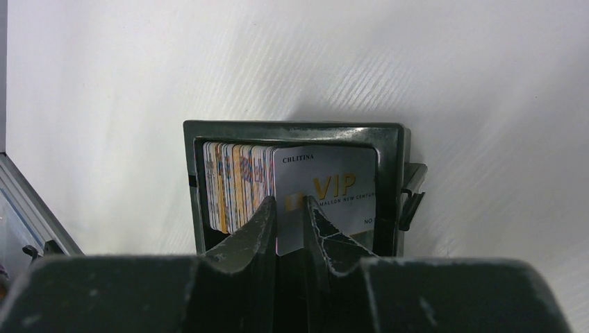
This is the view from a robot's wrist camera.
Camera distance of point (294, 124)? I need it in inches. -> It's 5.9 inches away.
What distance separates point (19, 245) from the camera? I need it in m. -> 0.584 meters from the camera.
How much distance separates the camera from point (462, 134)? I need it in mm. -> About 171 millimeters.
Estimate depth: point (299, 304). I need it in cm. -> About 18.6 centimeters.
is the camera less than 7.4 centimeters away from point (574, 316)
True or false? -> false
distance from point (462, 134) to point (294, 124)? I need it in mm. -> Roughly 99 millimeters in a straight line.
